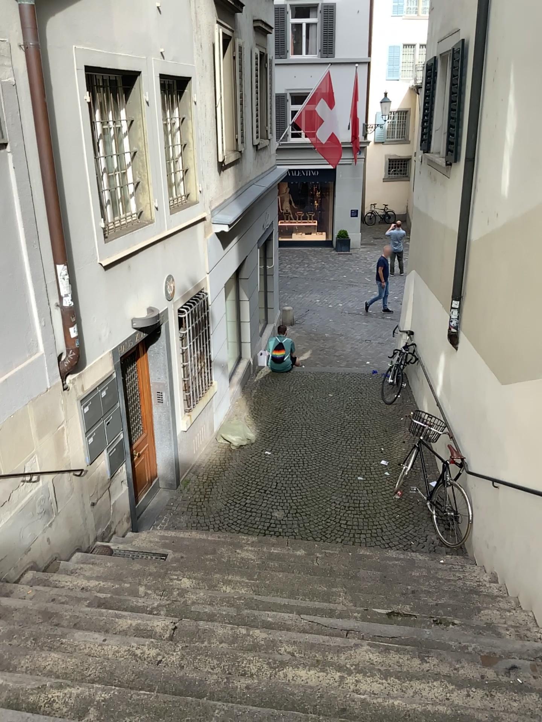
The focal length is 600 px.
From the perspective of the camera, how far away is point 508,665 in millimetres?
3182

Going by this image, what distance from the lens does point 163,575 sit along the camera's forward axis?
447 cm

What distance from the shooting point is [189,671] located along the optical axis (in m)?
2.83

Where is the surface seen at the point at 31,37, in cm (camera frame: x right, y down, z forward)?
(-154, -205, 389)

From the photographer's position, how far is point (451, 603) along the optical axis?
164 inches

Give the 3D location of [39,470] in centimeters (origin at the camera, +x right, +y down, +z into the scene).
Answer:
(-168, 86, 440)

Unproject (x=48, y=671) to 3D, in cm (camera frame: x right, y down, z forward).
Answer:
(-102, 146, 277)

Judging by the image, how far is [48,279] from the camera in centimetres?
428

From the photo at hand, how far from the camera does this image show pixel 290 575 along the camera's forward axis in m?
4.62

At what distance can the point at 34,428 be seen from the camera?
4.31m

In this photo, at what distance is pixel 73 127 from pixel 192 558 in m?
3.51

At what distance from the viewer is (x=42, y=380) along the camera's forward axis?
438 centimetres

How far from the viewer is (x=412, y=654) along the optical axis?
3254 mm

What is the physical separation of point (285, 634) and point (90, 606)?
1.24 meters

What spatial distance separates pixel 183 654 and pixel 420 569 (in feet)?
8.28
